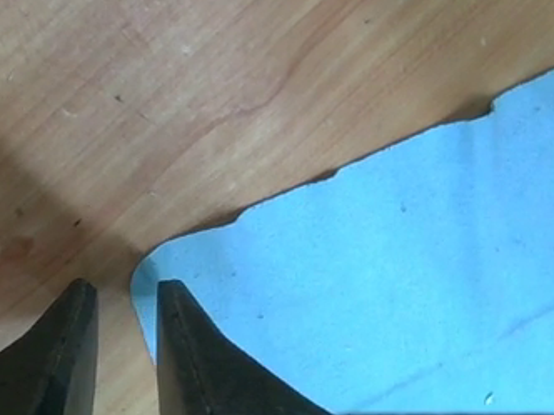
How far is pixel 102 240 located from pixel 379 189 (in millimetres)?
65

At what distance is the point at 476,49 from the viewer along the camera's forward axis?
6.70 inches

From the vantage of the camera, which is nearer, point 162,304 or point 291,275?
point 162,304

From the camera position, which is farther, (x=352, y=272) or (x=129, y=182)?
(x=352, y=272)

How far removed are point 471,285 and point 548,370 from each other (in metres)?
0.05

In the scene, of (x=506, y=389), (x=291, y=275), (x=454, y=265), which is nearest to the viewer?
(x=291, y=275)

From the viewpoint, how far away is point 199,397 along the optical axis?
0.09 m

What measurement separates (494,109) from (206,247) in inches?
2.95

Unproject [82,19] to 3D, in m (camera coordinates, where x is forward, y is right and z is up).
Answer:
(0.127, -0.035, 0.034)

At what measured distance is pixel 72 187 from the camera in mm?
138

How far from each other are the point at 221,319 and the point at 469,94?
76mm

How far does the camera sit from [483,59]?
0.17 metres

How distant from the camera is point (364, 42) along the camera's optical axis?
15.6cm

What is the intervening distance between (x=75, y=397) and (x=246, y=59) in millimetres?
75

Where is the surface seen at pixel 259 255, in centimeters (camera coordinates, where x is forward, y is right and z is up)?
(16.4, -0.5, -1.1)

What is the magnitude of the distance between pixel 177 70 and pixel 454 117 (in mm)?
69

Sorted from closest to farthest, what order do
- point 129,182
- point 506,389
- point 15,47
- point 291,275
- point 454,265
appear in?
point 15,47, point 129,182, point 291,275, point 454,265, point 506,389

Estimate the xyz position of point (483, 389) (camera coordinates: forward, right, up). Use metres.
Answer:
(0.215, 0.055, -0.050)

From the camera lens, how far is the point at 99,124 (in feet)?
0.45

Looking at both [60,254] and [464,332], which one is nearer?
[60,254]

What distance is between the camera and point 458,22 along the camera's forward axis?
0.17m

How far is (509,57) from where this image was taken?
176 mm

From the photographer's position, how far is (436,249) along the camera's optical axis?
0.19 m
